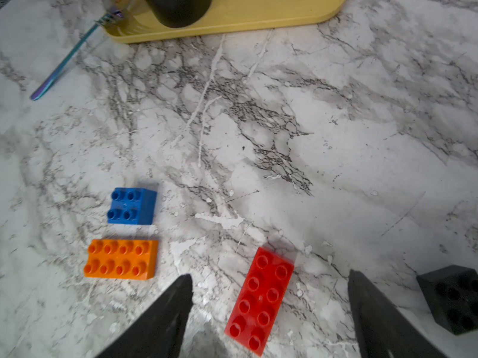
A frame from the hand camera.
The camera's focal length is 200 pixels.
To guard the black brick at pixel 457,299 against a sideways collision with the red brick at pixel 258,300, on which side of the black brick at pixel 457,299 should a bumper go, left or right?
left
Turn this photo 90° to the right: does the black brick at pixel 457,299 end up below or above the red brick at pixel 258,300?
below
